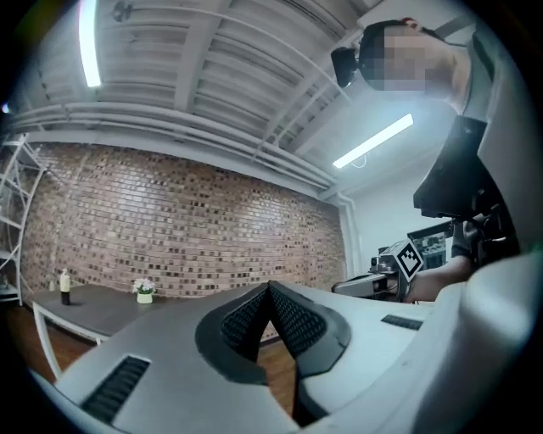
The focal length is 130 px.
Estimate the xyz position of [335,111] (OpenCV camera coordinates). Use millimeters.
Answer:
(789, -1268, 1215)

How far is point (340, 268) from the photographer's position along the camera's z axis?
247.5 cm

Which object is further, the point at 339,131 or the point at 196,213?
the point at 339,131

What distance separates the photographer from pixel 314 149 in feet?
6.751

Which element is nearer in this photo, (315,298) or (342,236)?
(315,298)

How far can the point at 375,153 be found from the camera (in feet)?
5.838

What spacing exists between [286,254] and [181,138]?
2.239 metres

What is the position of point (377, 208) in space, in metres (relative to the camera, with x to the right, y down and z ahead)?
(2.121, -0.117, 2.133)

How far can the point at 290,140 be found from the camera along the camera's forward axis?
1.916 metres

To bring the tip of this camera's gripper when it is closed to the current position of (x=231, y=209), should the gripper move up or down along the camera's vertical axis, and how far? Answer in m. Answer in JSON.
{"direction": "up", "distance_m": 0.117}

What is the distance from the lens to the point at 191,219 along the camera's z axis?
128.2 centimetres

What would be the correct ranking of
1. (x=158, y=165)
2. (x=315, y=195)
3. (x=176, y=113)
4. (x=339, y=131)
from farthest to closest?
(x=315, y=195)
(x=339, y=131)
(x=158, y=165)
(x=176, y=113)

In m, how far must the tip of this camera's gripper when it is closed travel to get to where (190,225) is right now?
1.453

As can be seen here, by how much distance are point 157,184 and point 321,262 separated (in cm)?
275.3

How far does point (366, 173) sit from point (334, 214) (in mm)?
1257

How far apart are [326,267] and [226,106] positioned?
306.1cm

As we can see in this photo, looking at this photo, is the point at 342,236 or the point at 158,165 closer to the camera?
the point at 158,165

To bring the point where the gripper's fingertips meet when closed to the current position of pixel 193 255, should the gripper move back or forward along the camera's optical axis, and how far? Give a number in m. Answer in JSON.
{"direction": "forward", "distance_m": 1.081}

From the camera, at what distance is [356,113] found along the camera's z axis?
4.412ft

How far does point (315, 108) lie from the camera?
1.399 m

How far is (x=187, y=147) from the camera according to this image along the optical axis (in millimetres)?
1464

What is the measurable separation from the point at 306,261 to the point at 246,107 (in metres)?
2.461

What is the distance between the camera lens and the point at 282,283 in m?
0.102

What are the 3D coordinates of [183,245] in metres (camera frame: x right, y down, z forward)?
(-0.908, 0.320, 1.165)

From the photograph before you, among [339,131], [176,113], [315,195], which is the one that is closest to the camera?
[176,113]

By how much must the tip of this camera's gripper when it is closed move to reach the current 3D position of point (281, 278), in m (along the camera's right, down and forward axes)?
(0.133, 0.830, 1.550)

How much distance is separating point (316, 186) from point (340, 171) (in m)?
0.634
